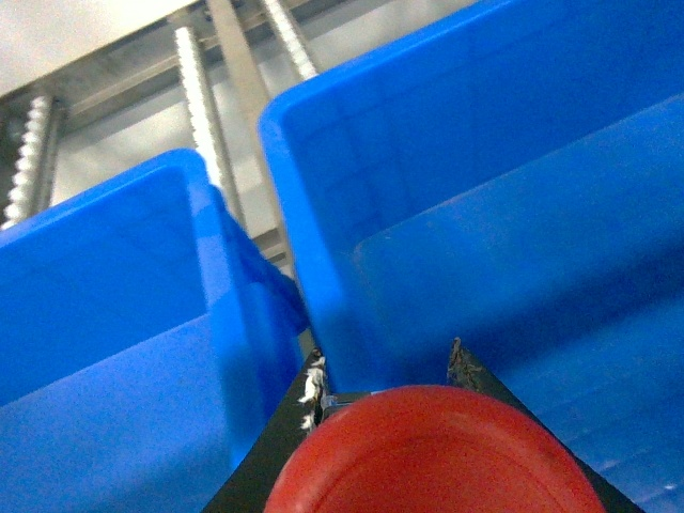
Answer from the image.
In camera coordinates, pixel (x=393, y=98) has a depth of 11.1 inches.
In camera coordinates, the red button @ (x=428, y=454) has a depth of 2.4 inches.
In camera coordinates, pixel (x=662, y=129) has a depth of 14.4 inches.
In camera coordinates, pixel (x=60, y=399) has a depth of 15.4 inches.
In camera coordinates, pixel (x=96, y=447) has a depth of 14.2 inches.
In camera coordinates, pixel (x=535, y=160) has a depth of 14.9 inches.
